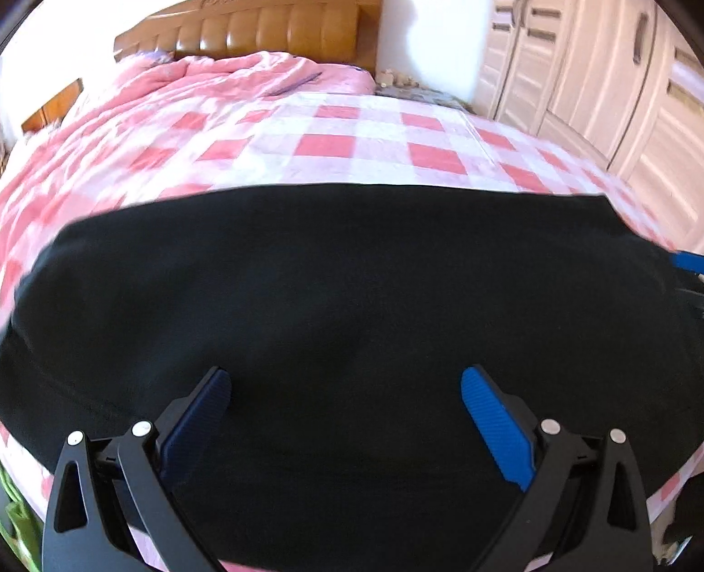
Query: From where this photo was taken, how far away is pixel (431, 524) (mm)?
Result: 83
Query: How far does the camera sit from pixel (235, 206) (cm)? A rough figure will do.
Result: 18
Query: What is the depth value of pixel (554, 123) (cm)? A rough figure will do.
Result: 70
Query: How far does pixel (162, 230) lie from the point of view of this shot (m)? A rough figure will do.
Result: 0.17
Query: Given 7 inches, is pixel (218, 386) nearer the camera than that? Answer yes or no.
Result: Yes
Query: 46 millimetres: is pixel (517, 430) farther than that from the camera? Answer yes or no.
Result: Yes
